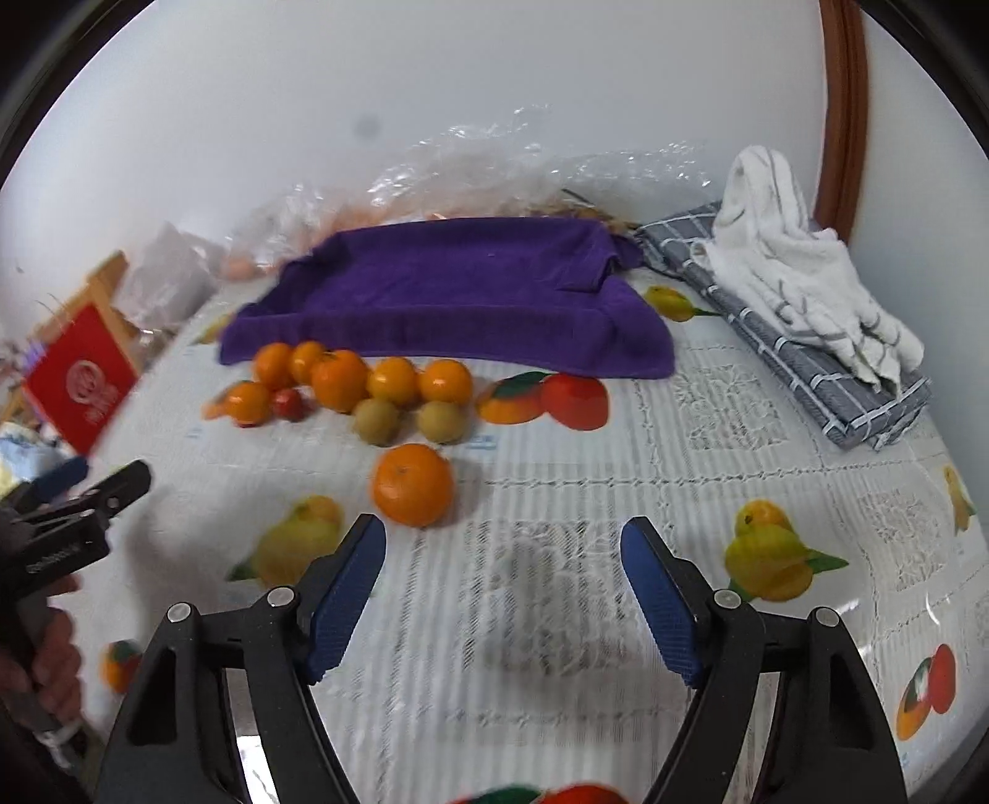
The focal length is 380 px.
Horizontal move in the image needed to bring the white towel at <795, 274> to the larger round orange at <410, 481>: left.
Left/right direction to push the white towel at <795, 274> to the purple towel at <530, 291>: left.
Pushing the purple towel at <530, 291> to the larger round orange at <410, 481> moves it, in depth from the camera, closer
